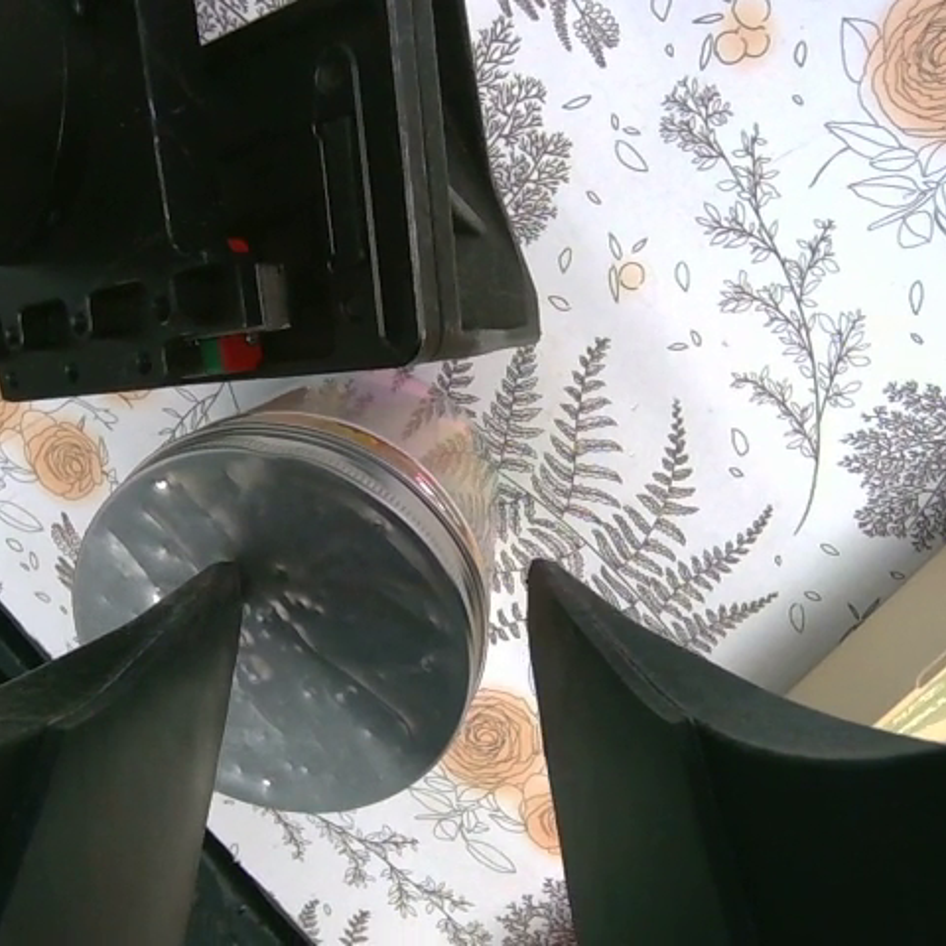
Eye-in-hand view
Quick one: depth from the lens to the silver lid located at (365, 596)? 143 mm
